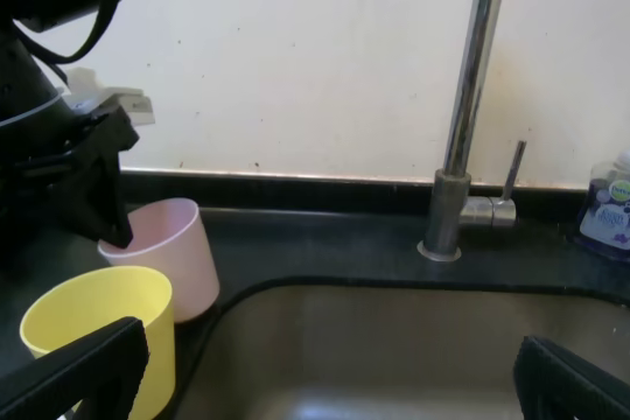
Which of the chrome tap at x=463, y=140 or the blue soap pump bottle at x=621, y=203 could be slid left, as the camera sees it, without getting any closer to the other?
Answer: the chrome tap
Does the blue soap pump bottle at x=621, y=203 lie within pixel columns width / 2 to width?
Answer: yes
